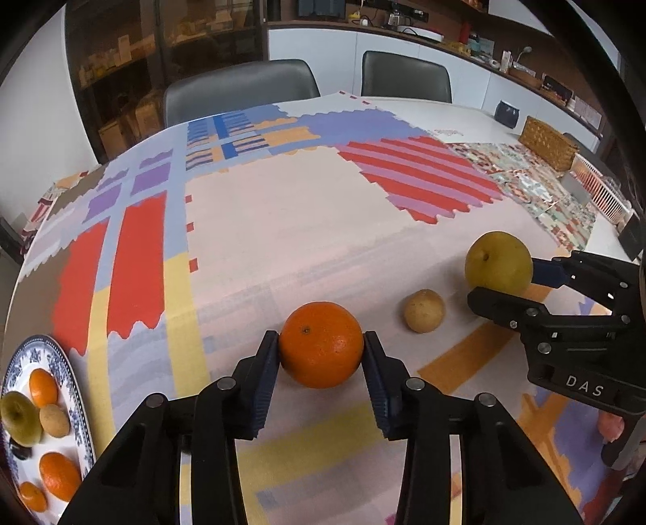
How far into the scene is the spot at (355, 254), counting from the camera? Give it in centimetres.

18.5 centimetres

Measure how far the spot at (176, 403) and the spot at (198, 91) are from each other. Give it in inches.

23.1 inches

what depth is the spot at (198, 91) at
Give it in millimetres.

382 millimetres

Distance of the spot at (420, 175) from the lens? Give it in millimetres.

260 millimetres

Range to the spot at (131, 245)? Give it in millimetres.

190 millimetres

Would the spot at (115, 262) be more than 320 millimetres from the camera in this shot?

no

